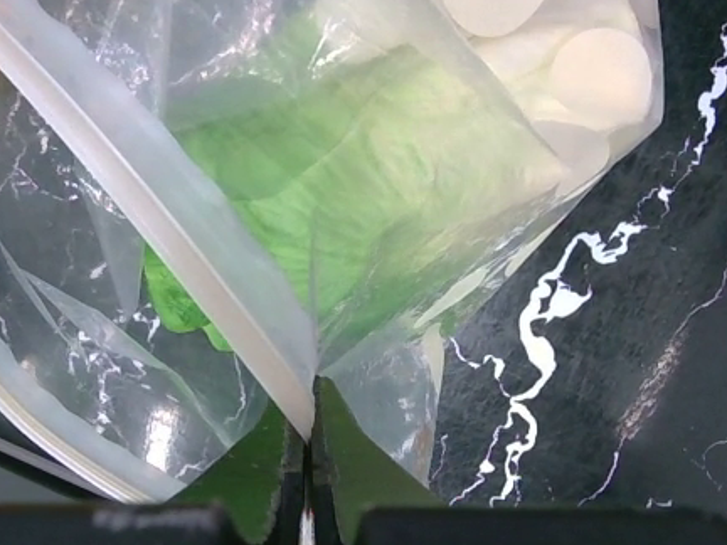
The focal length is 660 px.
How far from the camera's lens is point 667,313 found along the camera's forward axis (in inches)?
11.64

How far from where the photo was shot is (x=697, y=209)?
279mm

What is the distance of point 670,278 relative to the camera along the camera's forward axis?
0.290m

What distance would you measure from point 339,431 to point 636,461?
264mm

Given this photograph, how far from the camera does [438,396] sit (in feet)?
1.075

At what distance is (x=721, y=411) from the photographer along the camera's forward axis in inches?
12.06

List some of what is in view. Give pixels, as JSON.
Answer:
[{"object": "zip-top bag", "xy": [58, 232]}]

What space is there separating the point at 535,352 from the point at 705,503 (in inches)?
4.49

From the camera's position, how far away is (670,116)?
10.59 inches

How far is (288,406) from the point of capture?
0.378 ft

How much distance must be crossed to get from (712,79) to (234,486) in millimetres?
253

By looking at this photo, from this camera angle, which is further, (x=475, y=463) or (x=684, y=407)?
(x=475, y=463)

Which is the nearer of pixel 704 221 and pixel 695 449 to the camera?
pixel 704 221

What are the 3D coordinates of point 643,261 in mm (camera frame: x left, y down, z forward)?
(-119, -4, 290)

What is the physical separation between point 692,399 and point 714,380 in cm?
1.3

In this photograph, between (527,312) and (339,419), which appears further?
(527,312)

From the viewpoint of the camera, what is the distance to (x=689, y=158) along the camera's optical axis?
0.273 metres

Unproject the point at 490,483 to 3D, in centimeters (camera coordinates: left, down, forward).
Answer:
(-6.6, 11.0, 34.3)
